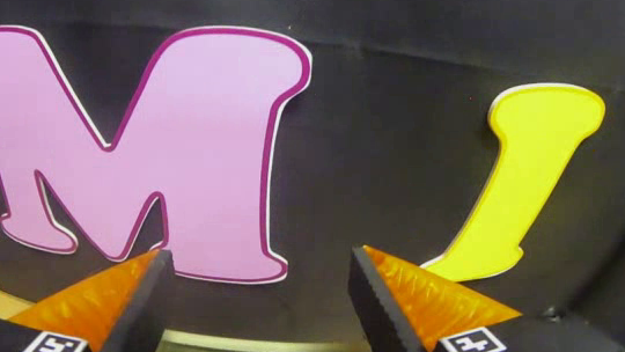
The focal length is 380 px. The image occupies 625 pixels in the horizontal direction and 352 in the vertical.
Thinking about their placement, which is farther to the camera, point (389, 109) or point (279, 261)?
point (279, 261)

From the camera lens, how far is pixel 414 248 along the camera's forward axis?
1.256ft

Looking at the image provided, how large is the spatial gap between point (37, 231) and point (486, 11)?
531 millimetres

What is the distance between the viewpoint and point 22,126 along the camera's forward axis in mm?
275

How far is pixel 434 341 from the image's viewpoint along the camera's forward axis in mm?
90

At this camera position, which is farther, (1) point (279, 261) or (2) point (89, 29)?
(1) point (279, 261)

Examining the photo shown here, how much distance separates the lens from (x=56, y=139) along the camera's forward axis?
0.285 meters

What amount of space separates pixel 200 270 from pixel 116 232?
0.333 feet

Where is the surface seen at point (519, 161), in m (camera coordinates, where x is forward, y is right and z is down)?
(0.324, 0.201, -0.004)

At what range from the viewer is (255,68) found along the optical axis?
0.263 meters

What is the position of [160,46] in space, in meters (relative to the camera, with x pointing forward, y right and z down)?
(0.248, -0.114, -0.108)

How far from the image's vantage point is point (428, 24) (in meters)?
0.254

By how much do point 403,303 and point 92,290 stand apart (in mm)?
102

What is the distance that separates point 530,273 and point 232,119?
463mm

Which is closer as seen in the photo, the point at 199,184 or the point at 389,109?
the point at 389,109

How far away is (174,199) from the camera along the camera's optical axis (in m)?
0.328

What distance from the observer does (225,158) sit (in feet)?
0.998

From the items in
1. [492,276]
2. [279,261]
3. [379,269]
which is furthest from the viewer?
[492,276]

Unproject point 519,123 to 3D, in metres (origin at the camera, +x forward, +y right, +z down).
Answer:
(0.300, 0.190, -0.042)

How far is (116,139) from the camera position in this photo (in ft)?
0.948

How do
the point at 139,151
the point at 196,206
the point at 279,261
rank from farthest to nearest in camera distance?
the point at 279,261 → the point at 196,206 → the point at 139,151

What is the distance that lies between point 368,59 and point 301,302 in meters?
0.323

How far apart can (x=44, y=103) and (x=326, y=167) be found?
26.1 cm
